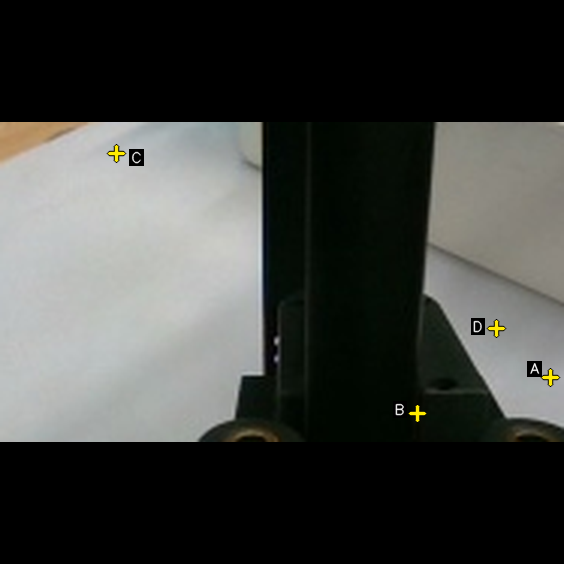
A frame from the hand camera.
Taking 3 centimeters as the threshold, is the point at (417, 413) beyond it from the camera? Yes.
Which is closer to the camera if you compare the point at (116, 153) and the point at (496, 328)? The point at (496, 328).
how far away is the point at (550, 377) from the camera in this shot 29.7 centimeters.
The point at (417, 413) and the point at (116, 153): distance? 39.6 centimeters.
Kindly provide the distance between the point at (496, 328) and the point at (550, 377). 3.6 centimeters.
